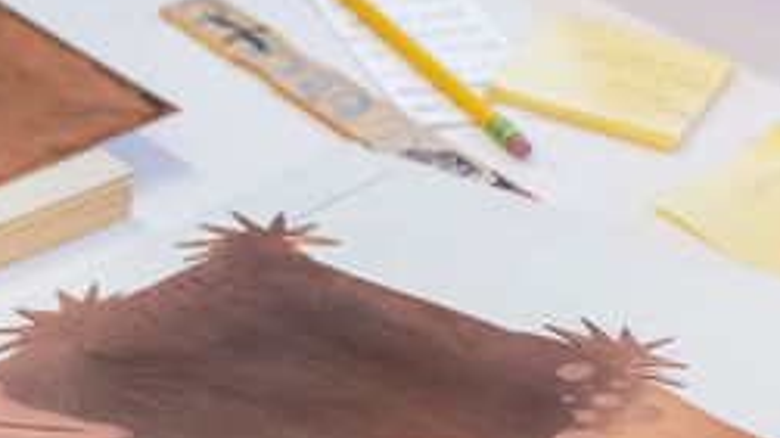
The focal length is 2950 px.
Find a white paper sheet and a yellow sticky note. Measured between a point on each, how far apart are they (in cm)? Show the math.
White paper sheet: at (414, 10), depth ≈ 134.0 cm
Yellow sticky note: at (613, 79), depth ≈ 129.9 cm
Difference across the image ≈ 9.0 cm
Depth difference = 134.0 - 129.9 = 4.1 cm
Straight-line distance = √(difference across the image² + depth difference²) = √(9.0² + 4.1²) = 9.9 cm
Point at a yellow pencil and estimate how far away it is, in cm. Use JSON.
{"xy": [433, 69], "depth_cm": 129.1}
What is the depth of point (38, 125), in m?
1.178
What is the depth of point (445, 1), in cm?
135.4
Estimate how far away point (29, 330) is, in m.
1.087
